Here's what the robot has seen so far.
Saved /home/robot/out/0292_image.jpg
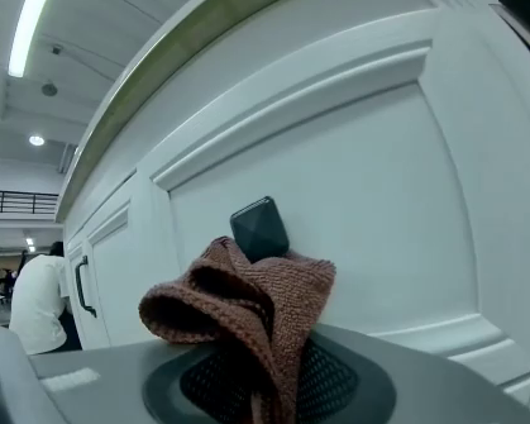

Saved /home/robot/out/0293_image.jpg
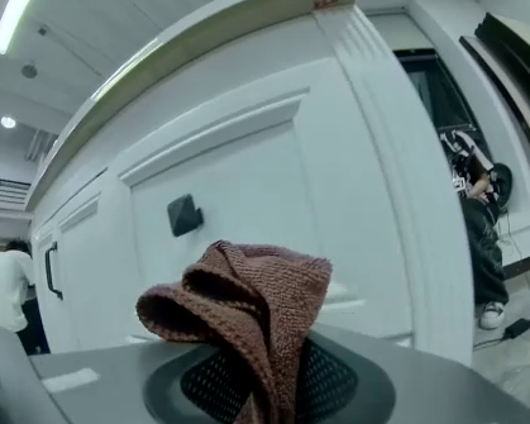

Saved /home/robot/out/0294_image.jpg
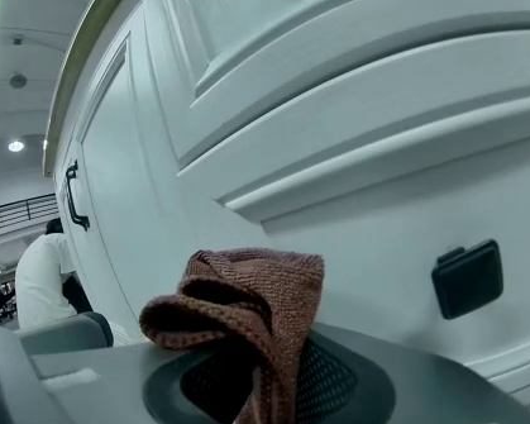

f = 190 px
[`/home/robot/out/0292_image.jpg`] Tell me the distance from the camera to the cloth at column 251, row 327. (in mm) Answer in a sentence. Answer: Its depth is about 74 millimeters.
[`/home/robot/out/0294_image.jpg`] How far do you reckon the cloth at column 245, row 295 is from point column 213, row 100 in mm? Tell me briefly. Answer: Around 107 millimeters.
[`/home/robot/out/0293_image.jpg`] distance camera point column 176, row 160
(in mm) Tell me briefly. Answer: Approximately 179 millimeters.
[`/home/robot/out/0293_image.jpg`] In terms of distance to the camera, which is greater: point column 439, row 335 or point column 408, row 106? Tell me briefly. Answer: Point column 408, row 106.
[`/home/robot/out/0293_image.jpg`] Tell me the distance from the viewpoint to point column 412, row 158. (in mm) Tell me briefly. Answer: 108 millimeters from the camera.
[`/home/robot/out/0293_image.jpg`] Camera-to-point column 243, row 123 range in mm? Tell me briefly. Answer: Close to 153 millimeters.
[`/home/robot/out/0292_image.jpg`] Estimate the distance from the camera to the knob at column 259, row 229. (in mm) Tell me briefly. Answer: Maybe 105 millimeters.
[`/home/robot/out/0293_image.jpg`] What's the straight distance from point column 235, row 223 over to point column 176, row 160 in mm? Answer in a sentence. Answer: That's roughly 91 millimeters.
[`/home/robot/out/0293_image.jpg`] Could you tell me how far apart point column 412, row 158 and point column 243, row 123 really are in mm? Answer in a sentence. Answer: My estimate is 132 millimeters.
